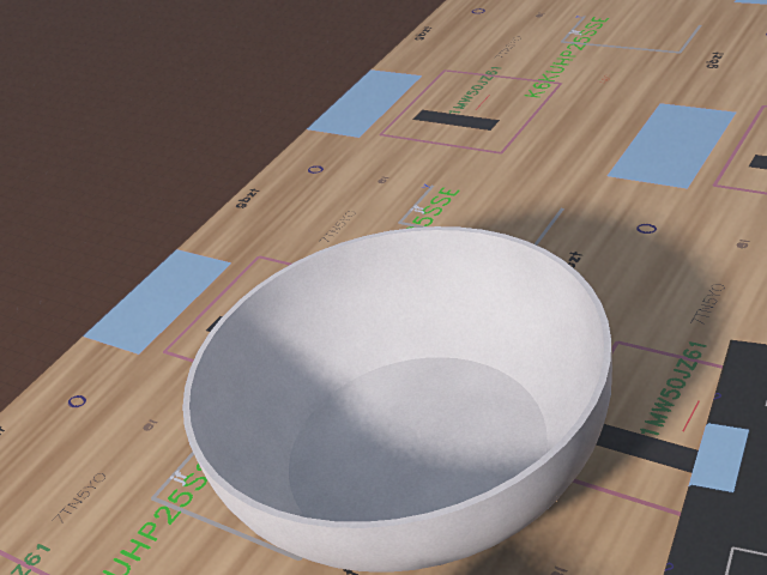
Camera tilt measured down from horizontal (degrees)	37°
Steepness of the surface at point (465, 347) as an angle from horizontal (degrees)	38°
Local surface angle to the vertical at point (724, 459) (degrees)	90°
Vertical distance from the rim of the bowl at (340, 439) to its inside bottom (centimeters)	4 cm
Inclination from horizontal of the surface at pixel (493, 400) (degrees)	0°
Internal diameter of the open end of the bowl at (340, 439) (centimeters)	13 cm
